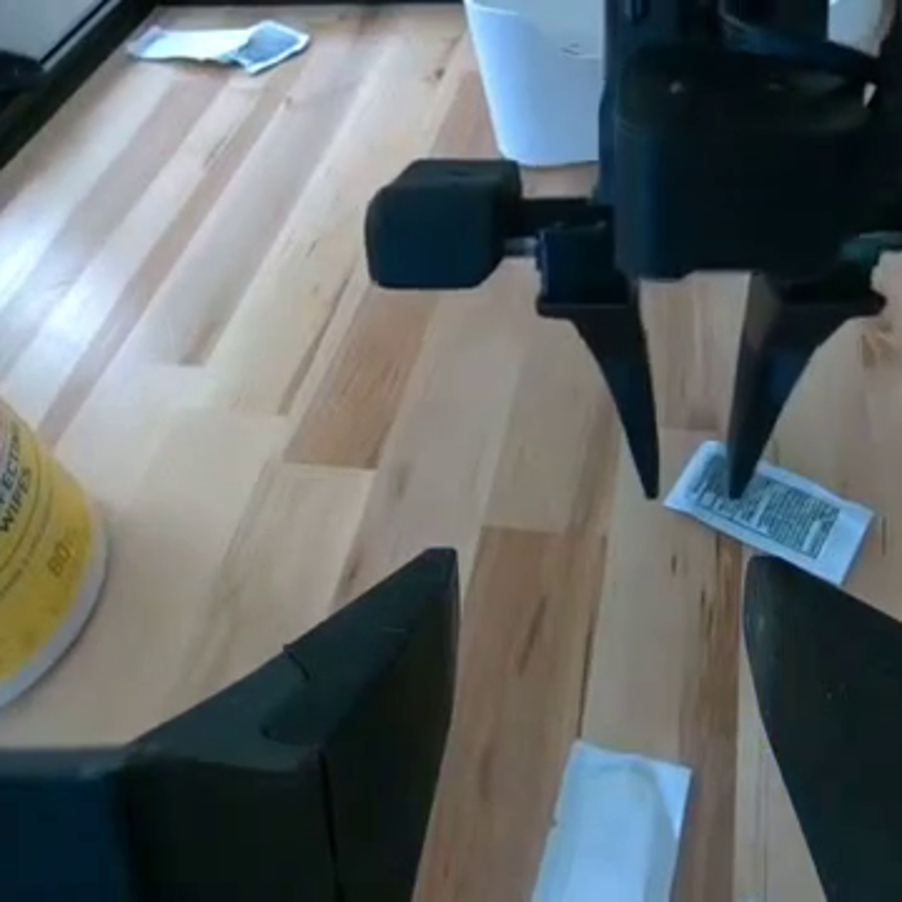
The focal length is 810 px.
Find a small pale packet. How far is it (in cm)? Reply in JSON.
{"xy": [612, 815], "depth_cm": 22.0}
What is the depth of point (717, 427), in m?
0.300
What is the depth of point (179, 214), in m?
0.414
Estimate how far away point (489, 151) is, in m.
0.425
